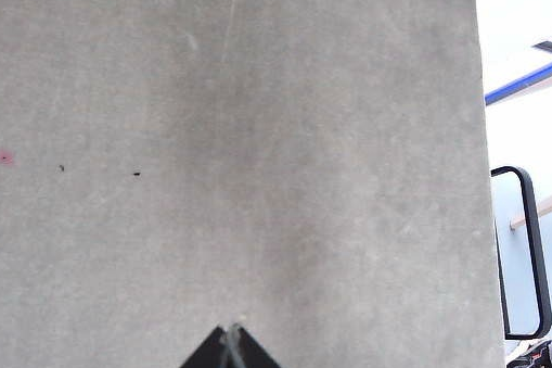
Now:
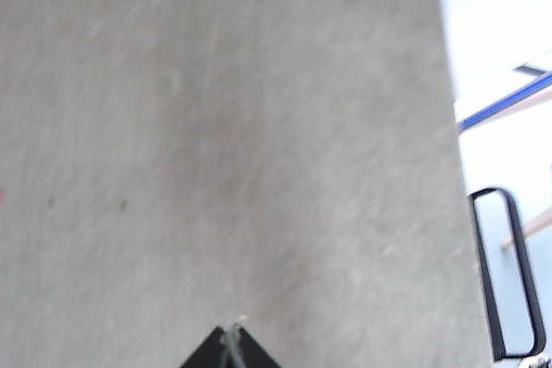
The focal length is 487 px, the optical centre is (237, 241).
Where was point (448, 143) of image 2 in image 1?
[473, 121]
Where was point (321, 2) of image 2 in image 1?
out of view
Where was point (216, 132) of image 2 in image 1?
[234, 100]
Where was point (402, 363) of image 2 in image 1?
[415, 344]
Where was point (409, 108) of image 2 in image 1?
[434, 82]
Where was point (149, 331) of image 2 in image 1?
[160, 303]
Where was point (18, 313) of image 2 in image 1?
[28, 280]
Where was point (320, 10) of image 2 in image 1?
out of view
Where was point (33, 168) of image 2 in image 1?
[44, 131]
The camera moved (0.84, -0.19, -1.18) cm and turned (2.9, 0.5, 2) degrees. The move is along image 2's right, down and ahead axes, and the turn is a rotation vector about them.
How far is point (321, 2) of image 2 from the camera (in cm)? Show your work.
Match in image 1: out of view, so can't triangulate
Estimated depth ≈ 51.7 cm
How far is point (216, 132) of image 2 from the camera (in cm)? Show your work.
Match in image 1: (234, 100)
Lens distortion: small
With the camera's turn undone = (234, 100) rotated by (-2.9, -0.5, -2) degrees = (225, 127)
Disparity in x = 225 − 216 = 9 px, too small to triangulate
Estimated depth ≈ 43.2 cm
